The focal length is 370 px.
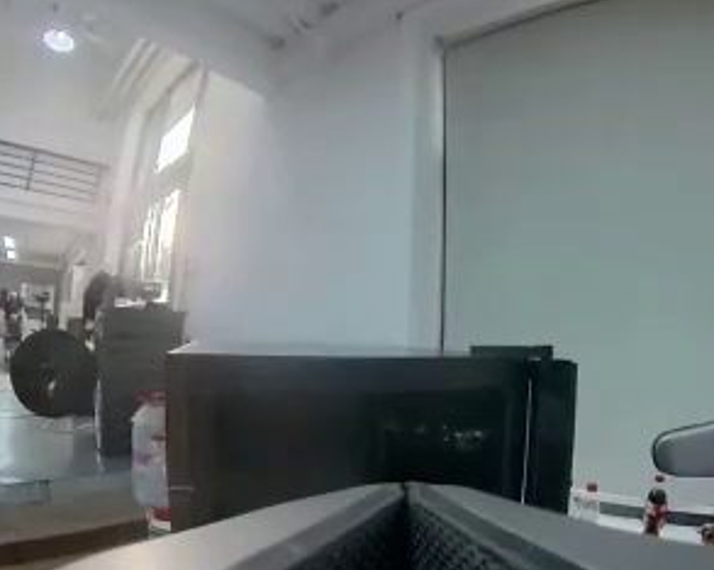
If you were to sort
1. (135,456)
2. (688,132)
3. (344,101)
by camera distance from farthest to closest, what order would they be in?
(344,101), (135,456), (688,132)

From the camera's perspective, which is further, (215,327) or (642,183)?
(215,327)

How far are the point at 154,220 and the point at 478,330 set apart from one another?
4.873 metres

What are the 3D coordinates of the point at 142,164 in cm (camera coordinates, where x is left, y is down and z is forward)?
(376.4, -211.5, 601.8)

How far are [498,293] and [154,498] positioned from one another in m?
1.868

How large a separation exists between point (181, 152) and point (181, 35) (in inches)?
115.70

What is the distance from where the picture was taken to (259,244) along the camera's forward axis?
7.937ft

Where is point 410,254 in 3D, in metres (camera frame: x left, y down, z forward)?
(-0.230, -0.134, 1.585)

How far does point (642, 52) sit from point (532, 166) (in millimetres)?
739

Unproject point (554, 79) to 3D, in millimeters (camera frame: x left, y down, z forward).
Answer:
(-892, -983, 1466)

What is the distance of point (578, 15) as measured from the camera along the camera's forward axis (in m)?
1.402

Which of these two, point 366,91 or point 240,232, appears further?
point 240,232

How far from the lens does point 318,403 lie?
0.357m

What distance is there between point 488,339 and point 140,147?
7.285 m

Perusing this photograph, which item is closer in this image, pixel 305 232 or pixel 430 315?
pixel 430 315

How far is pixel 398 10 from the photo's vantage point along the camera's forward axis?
6.123ft

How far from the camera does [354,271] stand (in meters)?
1.797

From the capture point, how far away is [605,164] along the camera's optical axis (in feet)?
4.199

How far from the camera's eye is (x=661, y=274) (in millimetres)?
1093

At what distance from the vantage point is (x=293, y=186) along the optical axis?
2.251 meters

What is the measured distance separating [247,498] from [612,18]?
2.177 metres

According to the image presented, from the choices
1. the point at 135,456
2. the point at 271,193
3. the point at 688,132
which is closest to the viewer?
the point at 688,132

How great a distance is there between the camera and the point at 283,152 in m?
2.388
